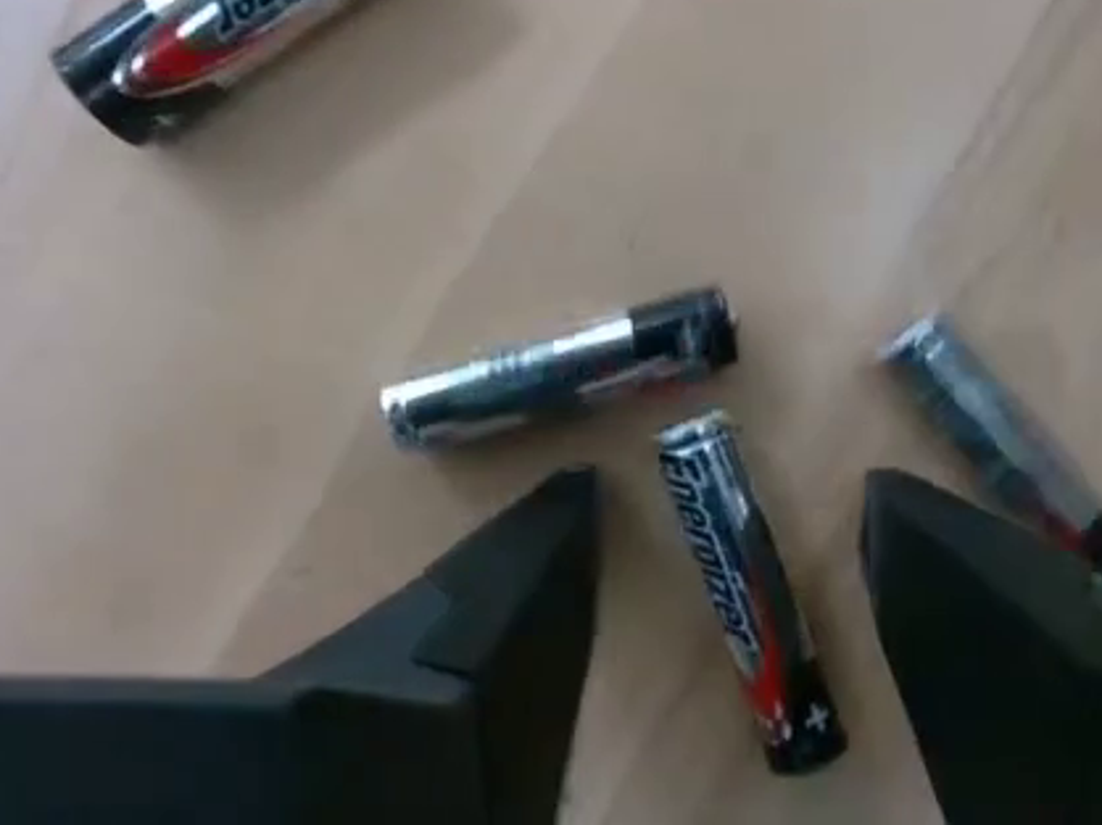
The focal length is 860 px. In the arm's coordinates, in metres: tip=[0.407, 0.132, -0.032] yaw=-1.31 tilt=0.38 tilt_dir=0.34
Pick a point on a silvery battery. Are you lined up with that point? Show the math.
Silvery battery: pixel (663, 341)
Where the gripper would land: (743, 507)
Gap right in the image ≈ -0.009 m
Gap up in the image ≈ 0.020 m
Image right, in the arm's axes = (cos(yaw), sin(yaw)) = (cos(-1.31), sin(-1.31)) = (0.258, -0.966)
Image up, in the arm's axes = (-sin(yaw), cos(yaw)) = (0.966, 0.258)
Move = gap right · image right + gap up · image up = -0.009 · (0.258, -0.966) + 0.020 · (0.966, 0.258) = (0.017, 0.014) m
New position = tip + move = (0.407, 0.132) + (0.017, 0.014) = (0.424, 0.146) m
Distance to move = √(0.017² + 0.014²) = 0.022 m
Lined up (within 0.02 m)? 0.022 ≥ 0.02, so no
